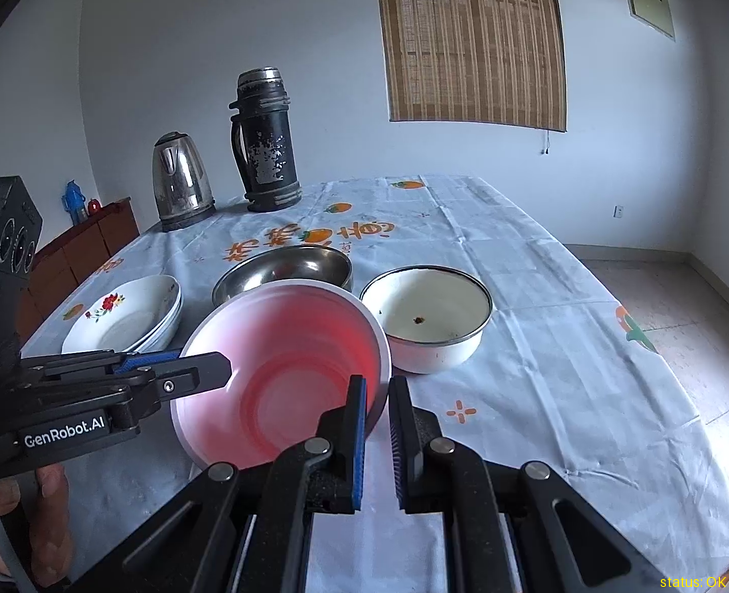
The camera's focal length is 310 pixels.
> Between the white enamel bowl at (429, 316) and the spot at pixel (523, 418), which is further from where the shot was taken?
The white enamel bowl at (429, 316).
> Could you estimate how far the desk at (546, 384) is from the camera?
Approximately 0.211 m.
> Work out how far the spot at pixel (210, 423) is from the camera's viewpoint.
Approximately 0.144 m.
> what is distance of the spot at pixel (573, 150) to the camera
Approximately 1.582 m.
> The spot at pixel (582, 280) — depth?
Approximately 0.325 m.
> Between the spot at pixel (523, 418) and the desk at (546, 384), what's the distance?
Approximately 0.042 m.
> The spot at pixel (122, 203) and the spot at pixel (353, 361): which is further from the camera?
The spot at pixel (122, 203).
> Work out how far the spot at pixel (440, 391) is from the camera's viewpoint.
Approximately 0.222 m.
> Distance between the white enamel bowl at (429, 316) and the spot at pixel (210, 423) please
Approximately 0.214 m.
